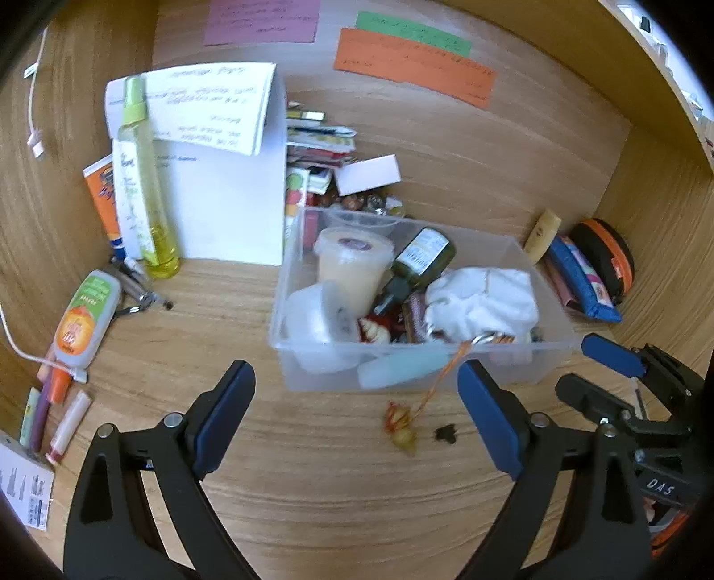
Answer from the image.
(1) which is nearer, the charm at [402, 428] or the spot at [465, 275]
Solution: charm at [402, 428]
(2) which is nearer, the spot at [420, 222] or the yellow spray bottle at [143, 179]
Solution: yellow spray bottle at [143, 179]
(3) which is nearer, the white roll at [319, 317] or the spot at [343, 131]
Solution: white roll at [319, 317]
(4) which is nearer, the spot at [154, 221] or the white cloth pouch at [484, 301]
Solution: white cloth pouch at [484, 301]
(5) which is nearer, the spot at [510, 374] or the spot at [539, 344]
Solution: spot at [539, 344]
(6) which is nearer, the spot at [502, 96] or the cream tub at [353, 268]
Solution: cream tub at [353, 268]
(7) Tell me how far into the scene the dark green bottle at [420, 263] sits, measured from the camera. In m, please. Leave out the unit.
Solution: 0.227
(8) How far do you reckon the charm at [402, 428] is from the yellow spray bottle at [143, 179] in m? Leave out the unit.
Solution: 0.303
